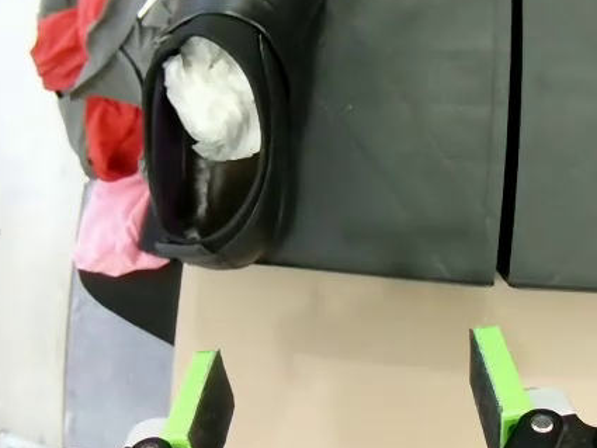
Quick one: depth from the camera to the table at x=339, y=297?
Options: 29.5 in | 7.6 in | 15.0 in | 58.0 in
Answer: 15.0 in
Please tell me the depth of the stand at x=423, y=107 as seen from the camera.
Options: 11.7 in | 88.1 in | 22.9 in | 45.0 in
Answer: 11.7 in
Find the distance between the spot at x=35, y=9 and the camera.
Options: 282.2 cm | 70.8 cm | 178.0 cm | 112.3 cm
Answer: 178.0 cm
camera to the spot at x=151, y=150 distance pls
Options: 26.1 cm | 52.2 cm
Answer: 26.1 cm
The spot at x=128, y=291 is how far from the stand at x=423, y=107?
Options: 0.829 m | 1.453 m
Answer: 0.829 m
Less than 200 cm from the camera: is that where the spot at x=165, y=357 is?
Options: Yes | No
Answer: Yes
